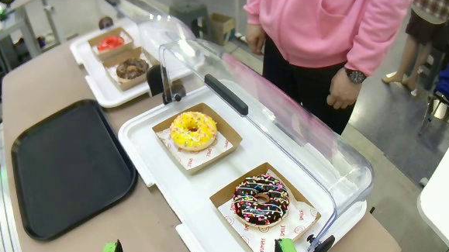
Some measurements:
Can you estimate how wide the yellow donut located at (193, 130) actually is (mm)? Roughly is fine. Digits only.
89
